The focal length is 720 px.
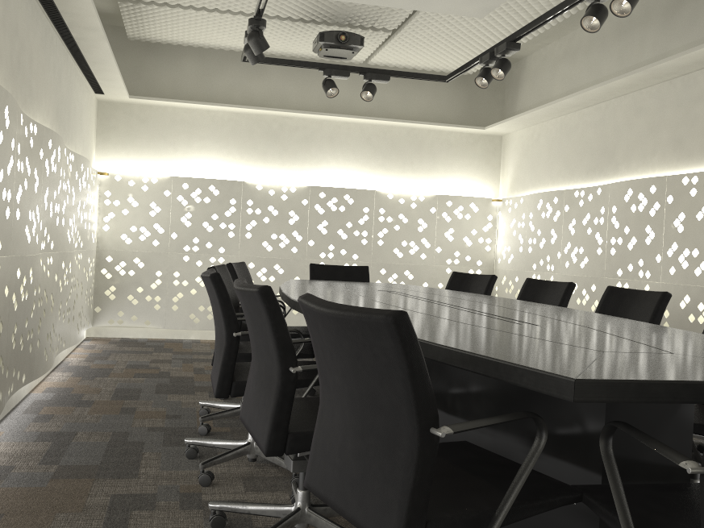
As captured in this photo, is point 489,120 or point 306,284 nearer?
point 306,284

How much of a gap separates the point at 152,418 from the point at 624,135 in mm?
3612

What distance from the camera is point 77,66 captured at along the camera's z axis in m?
4.83

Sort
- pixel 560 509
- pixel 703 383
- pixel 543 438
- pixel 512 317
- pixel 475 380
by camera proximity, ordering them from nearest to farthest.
pixel 703 383
pixel 543 438
pixel 560 509
pixel 475 380
pixel 512 317

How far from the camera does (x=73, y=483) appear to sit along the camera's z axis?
2.46 m

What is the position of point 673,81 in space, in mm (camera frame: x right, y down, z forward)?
(1991, -1129, 4489)

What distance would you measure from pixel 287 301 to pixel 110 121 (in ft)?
12.5

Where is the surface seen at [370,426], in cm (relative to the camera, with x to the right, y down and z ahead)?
(4, 32, 139)

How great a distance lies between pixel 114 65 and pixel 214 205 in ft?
5.39

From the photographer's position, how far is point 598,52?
5319 mm

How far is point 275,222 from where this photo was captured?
6251mm

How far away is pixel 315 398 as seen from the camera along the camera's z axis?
89.5 inches

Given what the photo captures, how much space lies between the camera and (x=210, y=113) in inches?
245

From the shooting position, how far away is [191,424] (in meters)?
3.35

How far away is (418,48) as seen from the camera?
5745 mm

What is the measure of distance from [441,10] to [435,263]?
3.11 m

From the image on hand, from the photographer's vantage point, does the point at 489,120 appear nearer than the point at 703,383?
No

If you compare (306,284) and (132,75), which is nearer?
(306,284)

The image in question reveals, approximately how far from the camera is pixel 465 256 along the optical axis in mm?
6683

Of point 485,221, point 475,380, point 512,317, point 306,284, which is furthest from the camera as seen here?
point 485,221

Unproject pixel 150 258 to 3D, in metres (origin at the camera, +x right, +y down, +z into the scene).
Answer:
(-1.71, -0.05, 6.00)

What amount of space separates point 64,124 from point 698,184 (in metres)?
3.86

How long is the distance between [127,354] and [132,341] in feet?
2.29
